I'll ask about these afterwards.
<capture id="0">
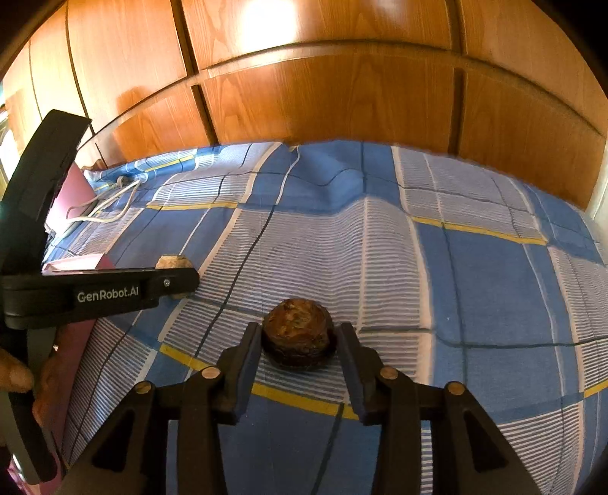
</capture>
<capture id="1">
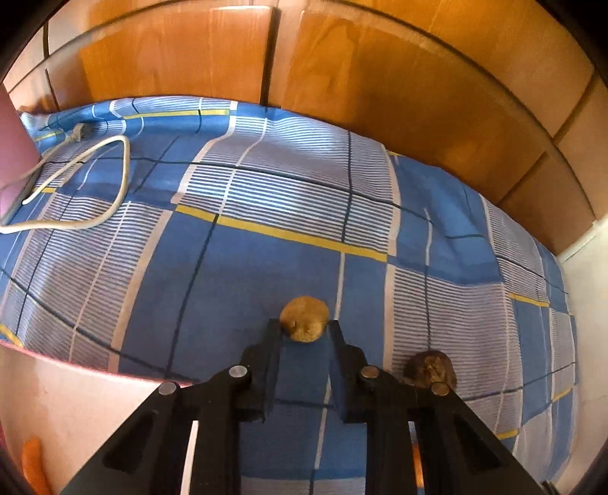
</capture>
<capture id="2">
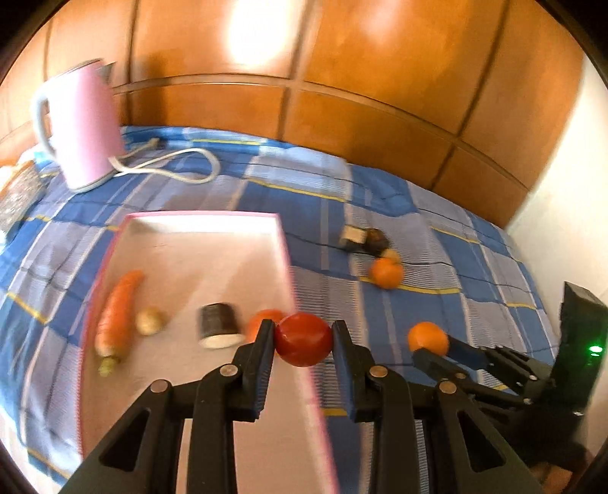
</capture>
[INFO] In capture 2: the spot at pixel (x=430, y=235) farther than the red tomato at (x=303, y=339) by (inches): 9
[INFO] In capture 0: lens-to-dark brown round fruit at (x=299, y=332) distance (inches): 4
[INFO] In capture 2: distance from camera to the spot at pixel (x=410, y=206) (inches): 15
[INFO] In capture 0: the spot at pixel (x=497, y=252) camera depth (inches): 6
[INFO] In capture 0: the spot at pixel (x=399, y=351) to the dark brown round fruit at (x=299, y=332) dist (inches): 2
